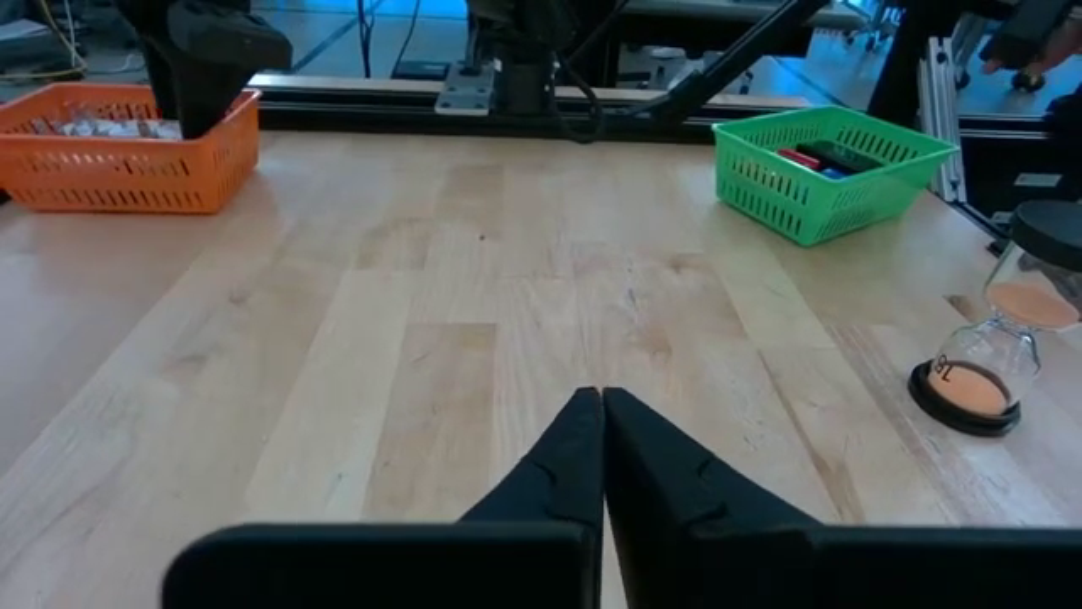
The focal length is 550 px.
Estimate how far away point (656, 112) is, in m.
0.529
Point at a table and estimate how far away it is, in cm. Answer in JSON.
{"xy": [602, 347], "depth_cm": 28.9}
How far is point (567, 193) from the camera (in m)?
0.435
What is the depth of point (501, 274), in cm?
33.8
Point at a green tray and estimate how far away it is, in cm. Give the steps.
Pixel: (795, 213)
Edge pixels: (718, 192), (959, 151)
Size in pixels = sqrt((959 - 718)^2 + (192 - 151)^2) = 244 px
True size: about 17.3 cm
Depth = focal length * true size / size in pixels = 550 * 17.3 / 244 = 39.0 cm
